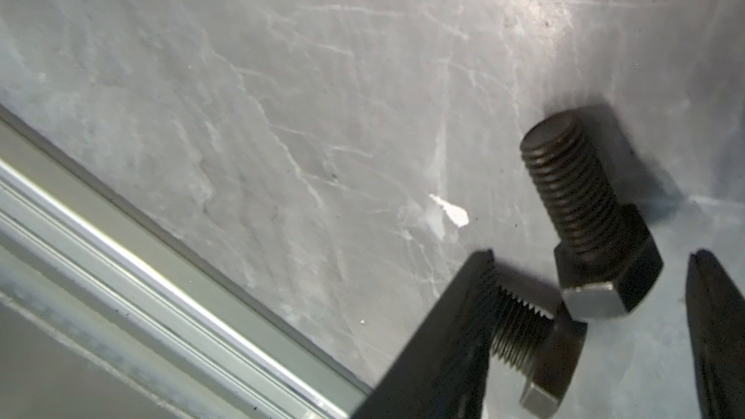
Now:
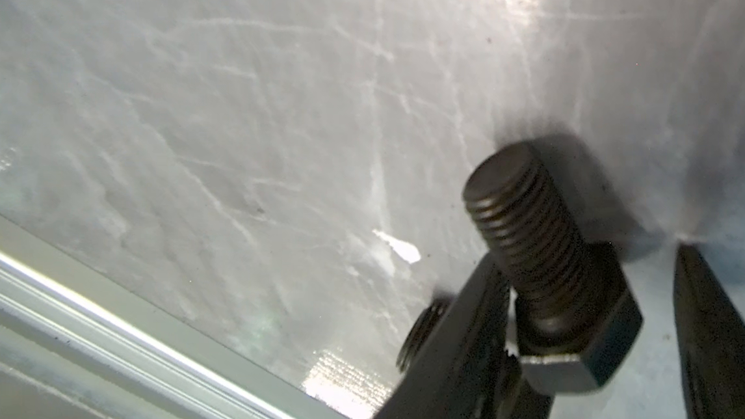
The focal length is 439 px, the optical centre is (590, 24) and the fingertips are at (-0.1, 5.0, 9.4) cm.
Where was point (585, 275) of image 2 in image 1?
[617, 219]
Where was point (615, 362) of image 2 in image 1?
[641, 293]
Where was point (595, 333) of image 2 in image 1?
[625, 265]
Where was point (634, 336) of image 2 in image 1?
[656, 277]
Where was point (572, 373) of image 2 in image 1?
[605, 299]
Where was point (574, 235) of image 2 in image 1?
[607, 188]
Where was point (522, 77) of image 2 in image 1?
[571, 54]
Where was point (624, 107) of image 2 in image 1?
[651, 80]
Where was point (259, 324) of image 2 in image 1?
[313, 291]
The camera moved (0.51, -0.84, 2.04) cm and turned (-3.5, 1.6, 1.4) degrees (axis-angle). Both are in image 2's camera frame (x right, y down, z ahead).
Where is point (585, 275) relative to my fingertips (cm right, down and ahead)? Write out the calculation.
Match in image 1: (617, 219)
Lens distortion: small
Without the rotation = (617, 219) rotated by (3.5, -1.6, -1.4) degrees = (609, 187)
Disparity in y = 187 - 275 = -88 px
Pixels from centre = 187 - 24 = 163 px
Depth = (focal length × move down - pixels from centre × move ahead) / disparity = (439 × (-0.84) - 163 × 2.04) / (-88) = (-368.76 - 332.52) / (-88) = -701.28 / (-88) = 8.0 cm
Right of the camera ≈ -0.1 cm
Down from the camera ≈ 4.3 cm
Offset = (right, down, depth) - fingertips = (-0.1, 4.3, 8.0) - (-0.1, 5.0, 9.4) = (0.0, -0.7, -1.4) cm
Between the fingers? maybe
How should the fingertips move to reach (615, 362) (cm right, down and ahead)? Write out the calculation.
Match in image 1: (641, 293)
Lens distortion: small
Without the rotation = (641, 293) rotated by (3.5, -1.6, -1.4) degrees = (633, 256)
Disparity in y = 256 - 362 = -106 px
Pixels from centre = 256 - 24 = 232 px
Depth = (focal length × move down - pixels from centre × move ahead) / disparity = (439 × (-0.84) - 232 × 2.04) / (-106) = (-368.76 - 473.28) / (-106) = -842.04 / (-106) = 7.9 cm
Right of the camera ≈ 0.5 cm
Down from the camera ≈ 5.7 cm
Offset = (right, down, depth) - fingertips = (0.5, 5.7, 7.9) - (-0.1, 5.0, 9.4) = (0.6, 0.7, -1.5) cm
Between the fingers? yes
